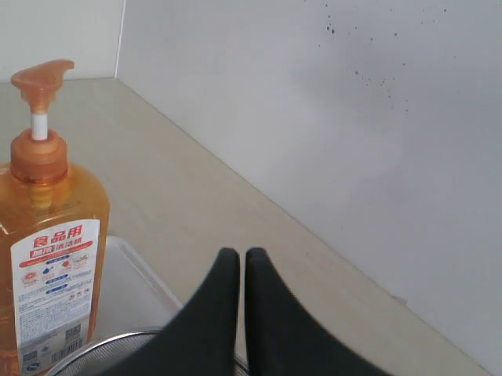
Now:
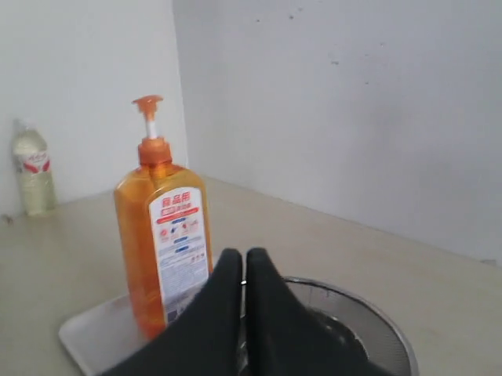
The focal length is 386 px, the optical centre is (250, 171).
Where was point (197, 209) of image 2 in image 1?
[90, 243]
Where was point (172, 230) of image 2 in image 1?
[46, 271]
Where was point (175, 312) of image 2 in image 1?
[34, 352]
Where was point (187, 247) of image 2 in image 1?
[66, 285]
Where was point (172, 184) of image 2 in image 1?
[57, 217]
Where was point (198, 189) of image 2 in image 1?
[98, 220]
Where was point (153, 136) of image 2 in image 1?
[40, 135]
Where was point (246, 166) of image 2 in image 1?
[184, 105]
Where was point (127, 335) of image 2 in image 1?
out of view
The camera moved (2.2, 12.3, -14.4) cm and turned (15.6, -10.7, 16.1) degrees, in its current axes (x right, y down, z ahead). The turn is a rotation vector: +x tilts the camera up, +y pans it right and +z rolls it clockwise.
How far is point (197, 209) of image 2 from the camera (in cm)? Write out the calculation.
Match in image 1: (90, 243)
Lens distortion: small
Without the rotation = (90, 243) rotated by (-15.6, 10.7, -16.1) degrees = (199, 387)
Disparity in y = 387 - 209 = 178 px
Pixels from centre = 387 - 171 = 216 px
Depth = (focal length · move down - pixels from centre · move ahead) / disparity = (386 · 12.3 - 216 · (-14.4)) / 178 = (4747.8 - (-3110.4)) / 178 = 7858.2 / 178 = 44.1 cm
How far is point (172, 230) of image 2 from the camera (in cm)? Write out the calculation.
Match in image 1: (46, 271)
Lens distortion: small
Without the rotation = (46, 271) rotated by (-15.6, 10.7, -16.1) degrees = (162, 430)
Disparity in y = 430 - 230 = 200 px
Pixels from centre = 430 - 171 = 259 px
Depth = (focal length · move down - pixels from centre · move ahead) / disparity = (386 · 12.3 - 259 · (-14.4)) / 200 = (4747.8 - (-3729.6)) / 200 = 8477.4 / 200 = 42.4 cm
